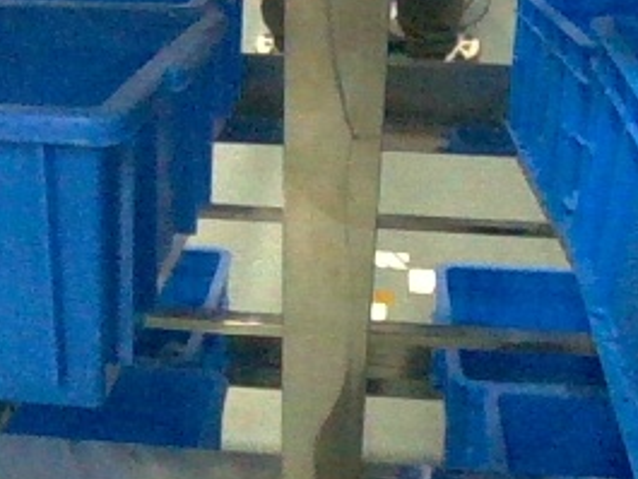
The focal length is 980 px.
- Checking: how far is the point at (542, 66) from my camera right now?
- Looks like 85.4 centimetres.
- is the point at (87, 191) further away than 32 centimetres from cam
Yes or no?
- yes
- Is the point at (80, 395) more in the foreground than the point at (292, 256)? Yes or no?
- no
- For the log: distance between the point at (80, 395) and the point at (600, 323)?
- My estimate is 30.4 centimetres.
